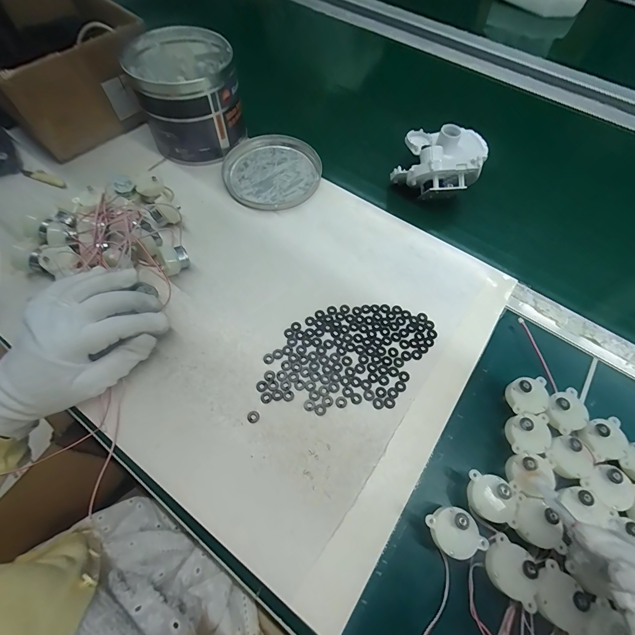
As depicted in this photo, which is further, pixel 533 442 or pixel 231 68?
pixel 231 68

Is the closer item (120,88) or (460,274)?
(460,274)

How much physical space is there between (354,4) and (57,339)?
0.84 meters

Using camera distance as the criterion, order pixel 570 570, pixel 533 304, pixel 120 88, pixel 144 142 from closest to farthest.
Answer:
pixel 570 570, pixel 533 304, pixel 120 88, pixel 144 142

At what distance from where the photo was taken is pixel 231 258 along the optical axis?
14.27 inches

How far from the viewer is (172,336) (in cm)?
32.0

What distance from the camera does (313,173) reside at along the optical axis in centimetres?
43.3

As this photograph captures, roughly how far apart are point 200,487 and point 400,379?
0.20m

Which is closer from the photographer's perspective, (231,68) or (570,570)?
(570,570)

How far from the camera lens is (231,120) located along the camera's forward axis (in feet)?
1.34

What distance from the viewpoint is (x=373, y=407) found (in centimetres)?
29.8

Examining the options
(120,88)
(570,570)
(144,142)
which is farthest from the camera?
(144,142)

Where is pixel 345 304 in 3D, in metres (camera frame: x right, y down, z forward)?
(0.031, -0.014, 0.345)

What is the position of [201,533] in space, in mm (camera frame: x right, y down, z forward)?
(-92, 170, 250)

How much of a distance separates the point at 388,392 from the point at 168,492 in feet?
0.69

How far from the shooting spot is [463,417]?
0.976ft

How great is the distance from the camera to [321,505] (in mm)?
260

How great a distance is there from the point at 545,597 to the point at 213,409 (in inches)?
11.21

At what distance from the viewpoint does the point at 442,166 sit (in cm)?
37.2

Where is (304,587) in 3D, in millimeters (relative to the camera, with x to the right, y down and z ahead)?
(-9, 202, 237)

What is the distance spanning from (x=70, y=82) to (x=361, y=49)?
1.52 meters

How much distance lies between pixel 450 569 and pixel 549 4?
1.02 m

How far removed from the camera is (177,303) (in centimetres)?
34.3
